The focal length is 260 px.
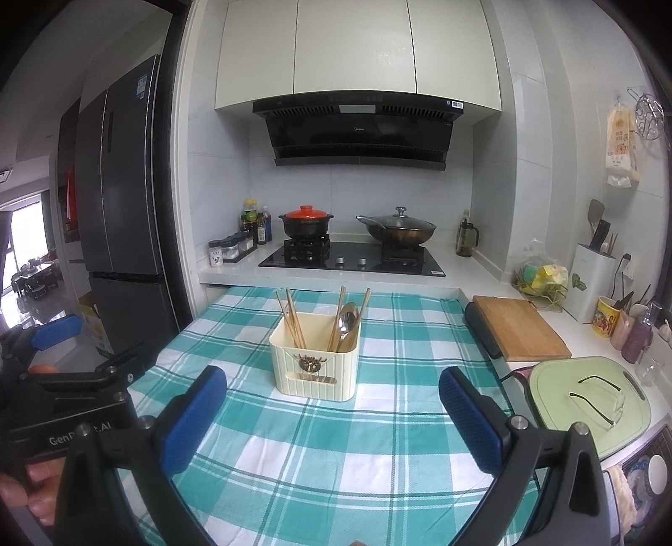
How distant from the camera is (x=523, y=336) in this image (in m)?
0.494

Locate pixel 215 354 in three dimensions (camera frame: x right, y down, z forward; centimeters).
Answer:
(-28.9, 15.8, 58.5)

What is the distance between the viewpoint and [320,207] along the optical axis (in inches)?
53.24

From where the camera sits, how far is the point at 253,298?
2.849 feet

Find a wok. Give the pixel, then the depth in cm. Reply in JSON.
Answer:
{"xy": [397, 231], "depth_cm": 95.8}

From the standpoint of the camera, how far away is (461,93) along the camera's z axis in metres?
0.697

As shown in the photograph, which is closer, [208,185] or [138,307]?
[208,185]

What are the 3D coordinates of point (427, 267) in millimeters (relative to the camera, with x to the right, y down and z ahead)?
(392, -95, 1000)

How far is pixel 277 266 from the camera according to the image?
101.3 centimetres

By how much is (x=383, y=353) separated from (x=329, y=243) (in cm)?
83.4

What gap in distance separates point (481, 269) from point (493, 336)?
58.8cm

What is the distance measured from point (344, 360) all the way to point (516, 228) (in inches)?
33.20

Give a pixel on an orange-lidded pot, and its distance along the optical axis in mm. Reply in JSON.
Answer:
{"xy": [306, 221], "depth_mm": 1054}

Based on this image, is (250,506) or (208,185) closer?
(250,506)

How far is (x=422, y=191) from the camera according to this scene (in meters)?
1.229

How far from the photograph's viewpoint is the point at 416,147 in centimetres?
102.7

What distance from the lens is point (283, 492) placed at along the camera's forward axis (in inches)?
11.29

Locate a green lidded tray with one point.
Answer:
(588,398)

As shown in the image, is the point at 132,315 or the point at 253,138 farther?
the point at 253,138

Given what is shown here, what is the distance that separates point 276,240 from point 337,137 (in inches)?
25.43

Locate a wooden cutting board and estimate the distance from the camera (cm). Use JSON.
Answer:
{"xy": [518, 331], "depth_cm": 51.7}
